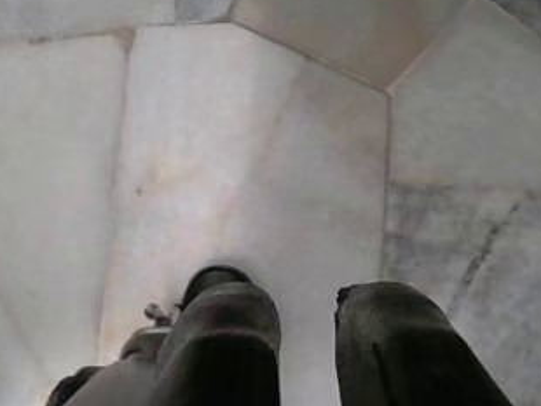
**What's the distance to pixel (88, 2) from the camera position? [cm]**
Around 63.7 centimeters.

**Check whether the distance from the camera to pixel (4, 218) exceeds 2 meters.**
No

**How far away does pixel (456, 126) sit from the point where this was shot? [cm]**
Looks like 63.7 centimeters.

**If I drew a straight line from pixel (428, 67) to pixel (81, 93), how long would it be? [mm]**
Looks like 310 millimeters.

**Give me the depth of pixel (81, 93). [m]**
The depth is 0.637 meters.

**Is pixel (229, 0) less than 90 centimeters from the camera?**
Yes

